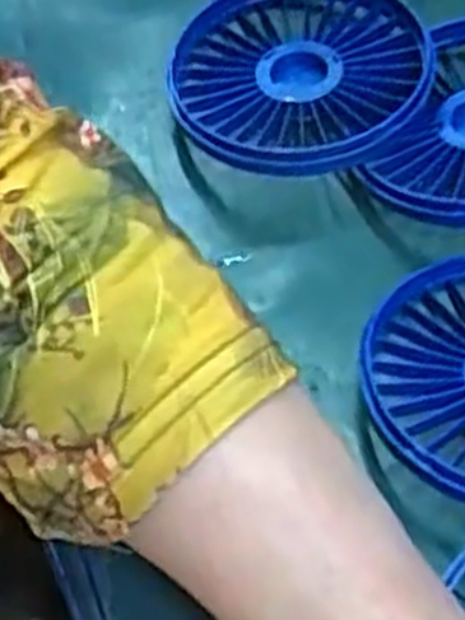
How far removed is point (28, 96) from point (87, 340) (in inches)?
2.84

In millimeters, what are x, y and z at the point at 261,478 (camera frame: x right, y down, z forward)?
(7, 37, 227)

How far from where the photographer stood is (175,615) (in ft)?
0.918

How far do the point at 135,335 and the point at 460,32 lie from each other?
182 mm

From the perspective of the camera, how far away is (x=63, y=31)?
37.1 cm

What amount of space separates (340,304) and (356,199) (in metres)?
0.036

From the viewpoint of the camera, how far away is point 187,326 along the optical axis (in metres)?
0.242

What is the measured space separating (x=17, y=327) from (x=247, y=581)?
0.266 feet

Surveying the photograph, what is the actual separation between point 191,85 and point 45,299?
0.436 feet

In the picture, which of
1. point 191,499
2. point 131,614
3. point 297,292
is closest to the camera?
point 191,499

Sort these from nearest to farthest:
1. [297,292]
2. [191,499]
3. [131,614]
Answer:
[191,499] → [131,614] → [297,292]

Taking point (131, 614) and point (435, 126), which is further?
point (435, 126)

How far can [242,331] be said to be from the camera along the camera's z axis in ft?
0.814

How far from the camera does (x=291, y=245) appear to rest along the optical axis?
332 millimetres

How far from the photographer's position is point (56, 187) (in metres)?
0.254

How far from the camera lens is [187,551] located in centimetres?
23.2

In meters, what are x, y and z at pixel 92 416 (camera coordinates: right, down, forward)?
(-0.033, 0.025, 0.240)

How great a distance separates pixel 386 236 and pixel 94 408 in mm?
136

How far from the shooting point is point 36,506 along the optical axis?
266 millimetres

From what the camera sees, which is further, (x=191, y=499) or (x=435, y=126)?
(x=435, y=126)

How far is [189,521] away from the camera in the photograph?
230 mm

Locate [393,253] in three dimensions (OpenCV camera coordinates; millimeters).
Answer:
(53, -19, 334)

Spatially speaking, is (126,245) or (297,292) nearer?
(126,245)
